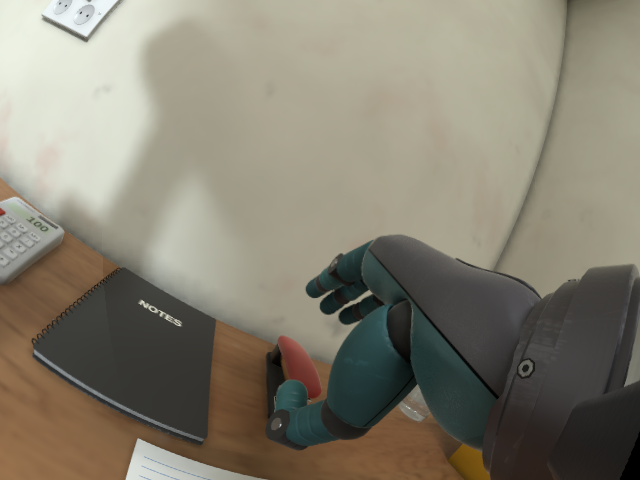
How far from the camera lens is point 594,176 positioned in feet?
1.36

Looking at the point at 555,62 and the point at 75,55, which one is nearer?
the point at 75,55

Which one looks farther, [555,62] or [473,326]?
[555,62]

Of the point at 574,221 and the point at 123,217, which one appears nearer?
the point at 123,217

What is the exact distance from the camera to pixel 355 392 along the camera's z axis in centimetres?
8.0

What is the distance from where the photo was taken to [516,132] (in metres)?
0.53

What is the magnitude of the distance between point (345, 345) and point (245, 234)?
1.050ft

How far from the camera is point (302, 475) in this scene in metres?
0.18

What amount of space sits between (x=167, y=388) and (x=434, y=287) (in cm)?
22.1

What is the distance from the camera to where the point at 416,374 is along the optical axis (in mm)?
67

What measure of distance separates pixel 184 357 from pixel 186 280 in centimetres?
15.7

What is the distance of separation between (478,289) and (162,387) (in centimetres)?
23.2

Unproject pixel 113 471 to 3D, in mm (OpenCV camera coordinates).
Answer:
(-124, 139, 90)

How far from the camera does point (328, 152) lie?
0.40 m

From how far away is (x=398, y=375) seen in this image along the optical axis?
0.07 metres

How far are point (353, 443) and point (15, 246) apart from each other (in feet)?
1.40

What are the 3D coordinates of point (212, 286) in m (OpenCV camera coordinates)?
(-0.158, 0.068, 0.383)

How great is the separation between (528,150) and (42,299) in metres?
0.95

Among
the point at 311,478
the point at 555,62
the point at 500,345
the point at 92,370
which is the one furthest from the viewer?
the point at 555,62

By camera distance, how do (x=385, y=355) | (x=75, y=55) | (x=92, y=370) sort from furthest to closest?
(x=75, y=55)
(x=92, y=370)
(x=385, y=355)

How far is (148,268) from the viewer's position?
34.5cm

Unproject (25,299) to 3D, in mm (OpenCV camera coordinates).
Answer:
(-259, 52, 140)

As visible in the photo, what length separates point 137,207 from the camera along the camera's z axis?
32.4cm
